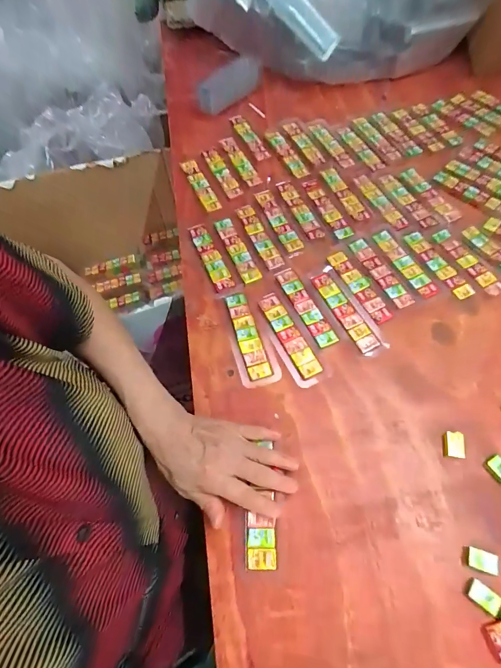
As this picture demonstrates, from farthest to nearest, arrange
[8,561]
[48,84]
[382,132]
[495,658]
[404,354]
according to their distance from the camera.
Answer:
[48,84], [382,132], [404,354], [495,658], [8,561]

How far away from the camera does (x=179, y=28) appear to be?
0.80 metres

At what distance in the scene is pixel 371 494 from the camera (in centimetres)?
35.7

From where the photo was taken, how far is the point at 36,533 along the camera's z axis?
237mm

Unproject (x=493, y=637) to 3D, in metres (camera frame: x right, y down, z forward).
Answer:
(0.205, 0.256, 0.294)

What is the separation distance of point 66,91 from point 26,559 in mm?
1562

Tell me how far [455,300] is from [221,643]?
44.9 centimetres

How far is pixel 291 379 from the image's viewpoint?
0.41 meters

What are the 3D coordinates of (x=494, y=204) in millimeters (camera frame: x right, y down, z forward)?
(361, -191, 527)

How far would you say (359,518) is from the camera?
347 millimetres

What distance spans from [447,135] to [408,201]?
18.2cm

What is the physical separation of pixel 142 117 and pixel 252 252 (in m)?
0.74

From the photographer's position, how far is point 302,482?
0.36 metres

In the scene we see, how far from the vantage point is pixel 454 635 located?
30.0 cm

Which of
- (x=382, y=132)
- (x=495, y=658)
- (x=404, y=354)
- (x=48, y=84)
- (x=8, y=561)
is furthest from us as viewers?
(x=48, y=84)

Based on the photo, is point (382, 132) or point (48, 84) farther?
point (48, 84)

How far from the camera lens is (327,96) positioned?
0.73 m

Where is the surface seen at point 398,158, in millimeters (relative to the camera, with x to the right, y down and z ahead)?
(239, -281, 577)

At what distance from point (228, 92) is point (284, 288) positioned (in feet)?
1.86

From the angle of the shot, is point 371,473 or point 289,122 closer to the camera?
point 371,473

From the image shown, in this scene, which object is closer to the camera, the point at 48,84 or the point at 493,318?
the point at 493,318

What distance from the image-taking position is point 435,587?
0.32 meters

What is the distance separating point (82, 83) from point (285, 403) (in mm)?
1398
